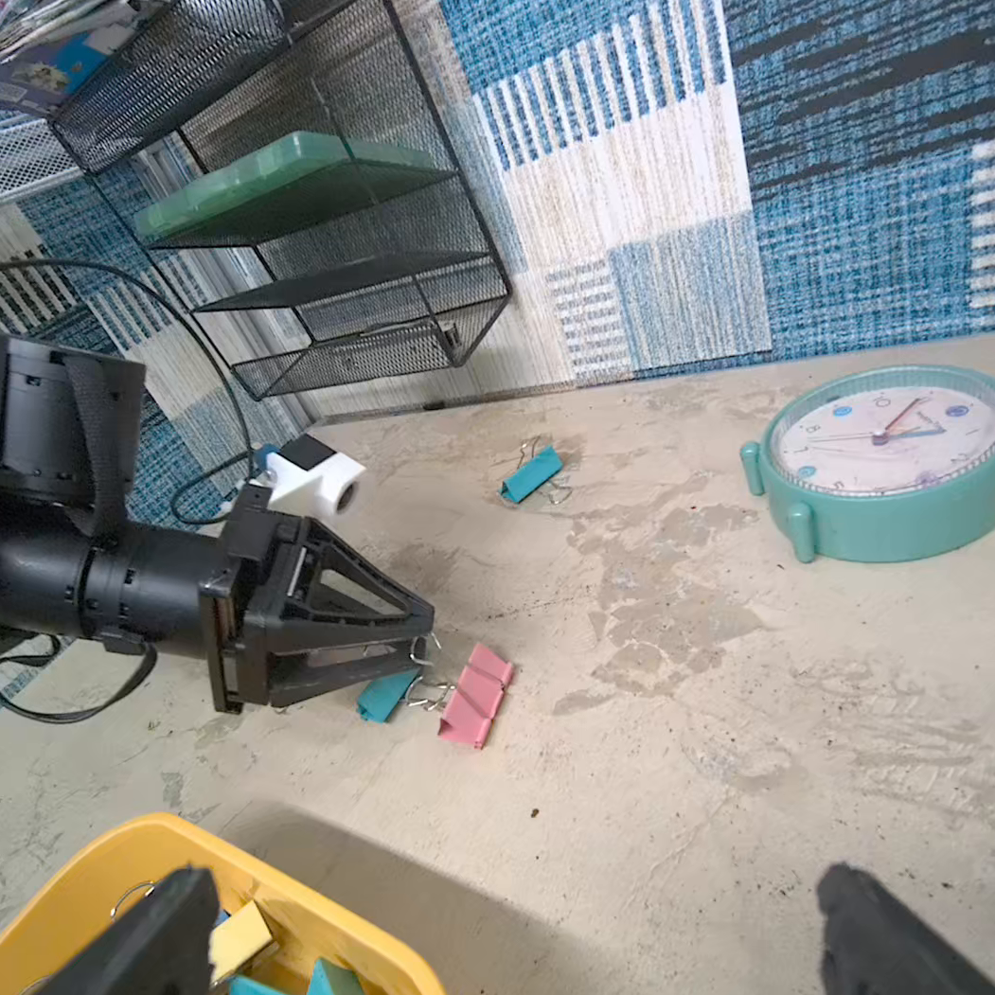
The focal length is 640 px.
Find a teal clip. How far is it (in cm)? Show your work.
Pixel: (548, 464)
Endpoints: (504, 497), (558, 455)
Size in pixels = √((558 − 504)² + (497 − 455)²) = 68 px
Actual size ≈ 5.7 cm
Depth = focal length × actual size / size in pixels = 640 × 5.7 / 68 = 53.6 cm
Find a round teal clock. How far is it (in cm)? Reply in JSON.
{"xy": [882, 464], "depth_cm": 33.8}
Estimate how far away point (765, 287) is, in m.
0.538
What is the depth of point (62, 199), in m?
0.694
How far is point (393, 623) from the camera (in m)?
0.325
